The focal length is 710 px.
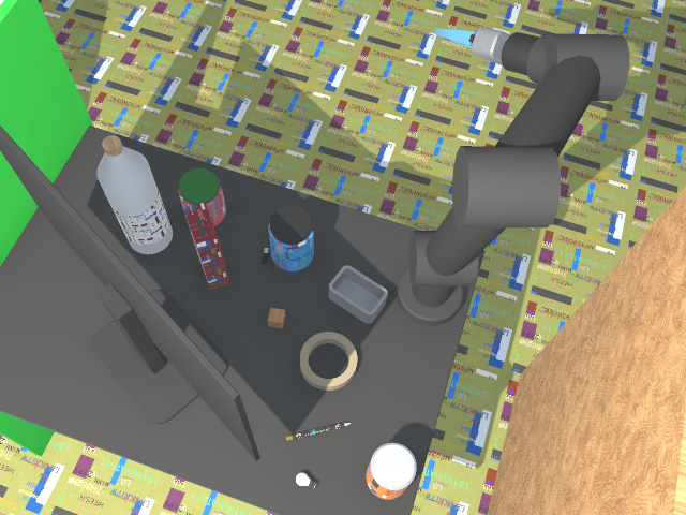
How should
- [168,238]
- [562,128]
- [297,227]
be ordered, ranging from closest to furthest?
[562,128] < [297,227] < [168,238]

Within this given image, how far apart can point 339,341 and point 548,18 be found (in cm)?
179.5

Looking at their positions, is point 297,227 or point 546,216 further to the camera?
point 297,227

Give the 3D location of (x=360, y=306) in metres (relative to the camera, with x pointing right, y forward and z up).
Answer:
(0.034, 1.368, -0.094)

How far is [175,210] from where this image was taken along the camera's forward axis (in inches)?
57.08

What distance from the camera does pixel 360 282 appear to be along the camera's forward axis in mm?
1374

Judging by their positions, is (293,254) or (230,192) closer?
(293,254)

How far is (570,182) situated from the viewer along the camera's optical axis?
2.263 meters

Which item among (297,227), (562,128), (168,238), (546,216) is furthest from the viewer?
(168,238)

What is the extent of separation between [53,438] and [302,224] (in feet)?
3.333

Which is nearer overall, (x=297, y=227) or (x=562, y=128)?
(x=562, y=128)

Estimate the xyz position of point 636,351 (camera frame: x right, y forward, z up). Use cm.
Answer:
(44.6, 108.0, -14.3)

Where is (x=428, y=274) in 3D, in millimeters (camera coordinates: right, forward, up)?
(144, 1197, -28)

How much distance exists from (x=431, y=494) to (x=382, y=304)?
72.3cm

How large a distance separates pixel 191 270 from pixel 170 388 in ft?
0.788

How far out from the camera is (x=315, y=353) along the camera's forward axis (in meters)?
1.325

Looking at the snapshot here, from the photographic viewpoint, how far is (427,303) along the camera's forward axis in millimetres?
1327

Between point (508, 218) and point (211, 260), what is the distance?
625 millimetres

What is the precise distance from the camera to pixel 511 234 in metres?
2.170

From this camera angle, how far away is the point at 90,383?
128.3 centimetres

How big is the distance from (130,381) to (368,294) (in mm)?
469

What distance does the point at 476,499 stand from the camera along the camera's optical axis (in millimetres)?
1817

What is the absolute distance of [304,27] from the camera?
2.514 meters
